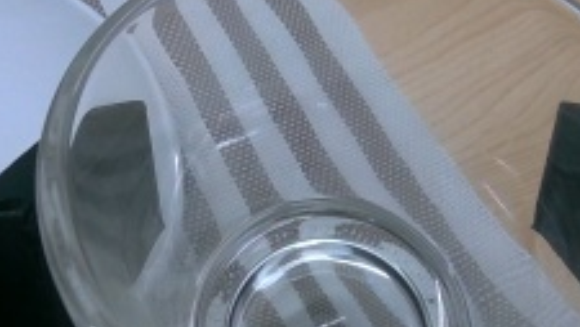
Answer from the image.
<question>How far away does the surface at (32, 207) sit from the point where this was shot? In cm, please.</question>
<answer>about 8 cm</answer>
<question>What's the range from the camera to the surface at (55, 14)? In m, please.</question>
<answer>about 0.20 m</answer>
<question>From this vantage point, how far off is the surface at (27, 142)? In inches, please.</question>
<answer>about 7 in</answer>
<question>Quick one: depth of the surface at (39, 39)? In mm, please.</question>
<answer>about 195 mm</answer>
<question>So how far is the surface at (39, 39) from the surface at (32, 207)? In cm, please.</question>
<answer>about 14 cm</answer>
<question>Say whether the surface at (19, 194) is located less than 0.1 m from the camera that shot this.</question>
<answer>yes</answer>
